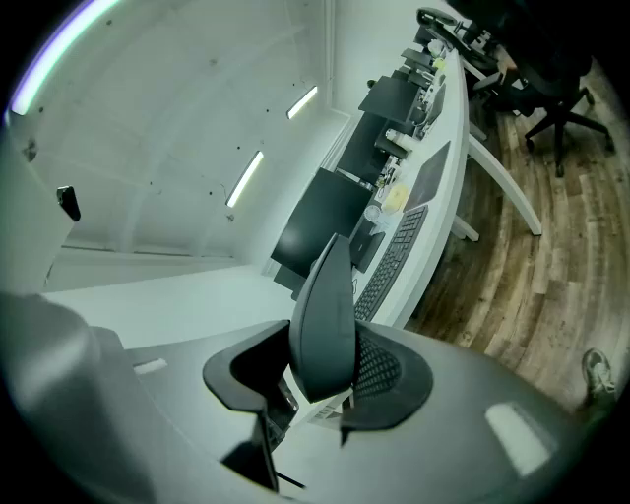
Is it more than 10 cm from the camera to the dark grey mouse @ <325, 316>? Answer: no
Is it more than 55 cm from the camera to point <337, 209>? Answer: yes
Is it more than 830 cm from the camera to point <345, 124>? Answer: no
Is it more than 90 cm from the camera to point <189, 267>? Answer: yes
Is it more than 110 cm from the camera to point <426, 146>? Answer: no
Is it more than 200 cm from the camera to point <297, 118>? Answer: yes
